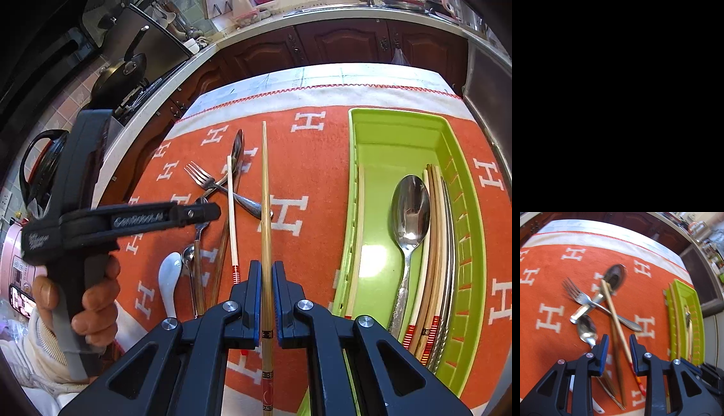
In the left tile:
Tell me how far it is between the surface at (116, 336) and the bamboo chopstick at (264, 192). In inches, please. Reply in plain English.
It's about 13.9in.
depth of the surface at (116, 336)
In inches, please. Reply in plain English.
Maybe 8.7in.
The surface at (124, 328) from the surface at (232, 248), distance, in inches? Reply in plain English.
They're about 9.8in apart.
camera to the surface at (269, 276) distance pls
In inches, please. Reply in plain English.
Approximately 4.5in.
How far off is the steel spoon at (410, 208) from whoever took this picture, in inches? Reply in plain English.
Roughly 5.0in from the viewpoint.
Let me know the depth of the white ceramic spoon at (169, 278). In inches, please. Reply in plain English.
The depth is 8.1in.
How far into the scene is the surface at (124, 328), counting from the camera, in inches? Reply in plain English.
That's 8.8in.
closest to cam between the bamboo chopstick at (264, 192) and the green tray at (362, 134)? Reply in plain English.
Pretty sure it's the bamboo chopstick.
